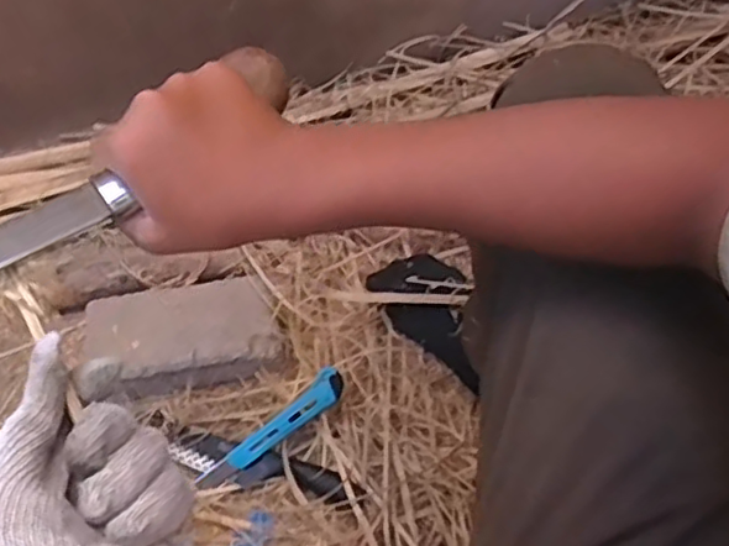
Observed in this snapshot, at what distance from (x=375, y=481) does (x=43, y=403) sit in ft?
1.576

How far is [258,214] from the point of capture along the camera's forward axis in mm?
401

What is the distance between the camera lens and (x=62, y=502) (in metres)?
0.343

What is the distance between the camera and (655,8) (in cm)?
102.8

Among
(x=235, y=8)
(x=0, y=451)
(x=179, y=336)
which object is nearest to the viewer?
(x=0, y=451)

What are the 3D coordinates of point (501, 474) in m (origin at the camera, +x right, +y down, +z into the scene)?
(0.077, 0.114, 0.431)

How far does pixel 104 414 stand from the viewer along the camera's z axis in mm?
370

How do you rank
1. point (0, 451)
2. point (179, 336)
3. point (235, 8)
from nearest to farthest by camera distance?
1. point (0, 451)
2. point (179, 336)
3. point (235, 8)

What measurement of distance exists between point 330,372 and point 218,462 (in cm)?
15.2

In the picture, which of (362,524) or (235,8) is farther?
(235,8)

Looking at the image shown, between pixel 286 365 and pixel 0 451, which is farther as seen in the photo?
pixel 286 365

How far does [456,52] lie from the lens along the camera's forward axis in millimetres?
1011

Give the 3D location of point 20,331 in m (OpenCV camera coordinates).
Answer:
(-0.407, 0.069, 0.904)

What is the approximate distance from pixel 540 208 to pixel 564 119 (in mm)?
43

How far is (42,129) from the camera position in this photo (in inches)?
40.36

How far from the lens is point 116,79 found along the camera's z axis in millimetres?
991

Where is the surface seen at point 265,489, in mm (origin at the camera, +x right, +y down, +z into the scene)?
(-102, 222, 785)

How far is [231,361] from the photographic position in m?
0.838

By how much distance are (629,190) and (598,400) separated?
0.113 metres

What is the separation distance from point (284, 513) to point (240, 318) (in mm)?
211

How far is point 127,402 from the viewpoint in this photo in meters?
0.845

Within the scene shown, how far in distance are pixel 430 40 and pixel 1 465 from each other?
81.0 centimetres

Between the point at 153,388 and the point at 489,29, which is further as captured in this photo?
the point at 489,29
